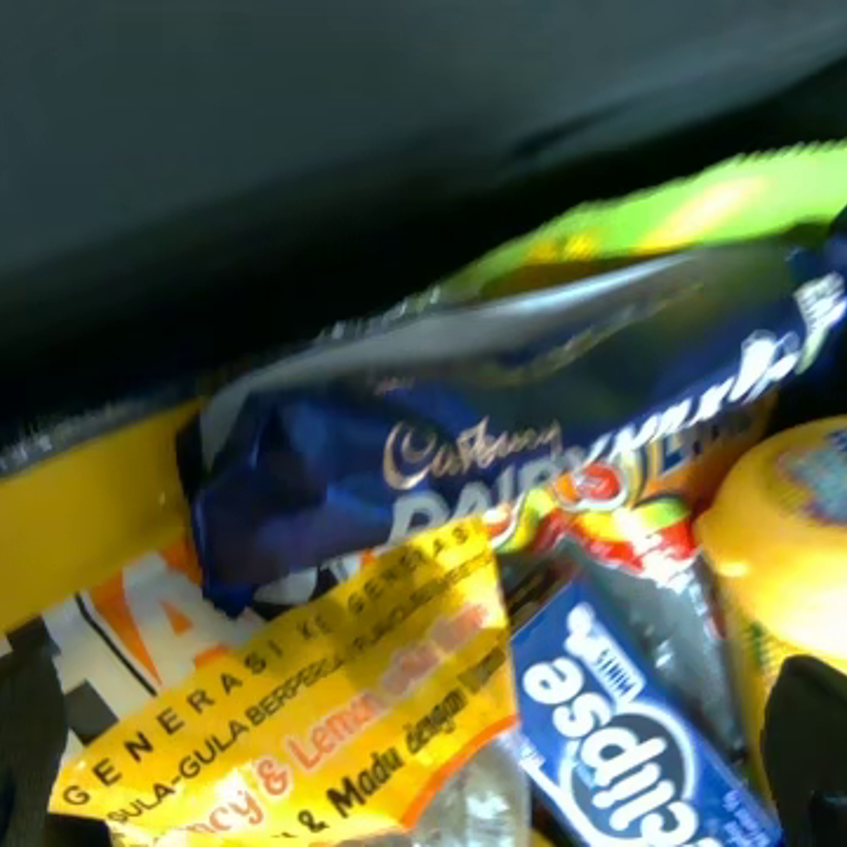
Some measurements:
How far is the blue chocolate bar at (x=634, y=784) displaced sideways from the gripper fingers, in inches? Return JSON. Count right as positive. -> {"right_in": 1.9}
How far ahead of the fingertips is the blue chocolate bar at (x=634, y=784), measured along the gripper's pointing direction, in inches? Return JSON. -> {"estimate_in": 1.6}
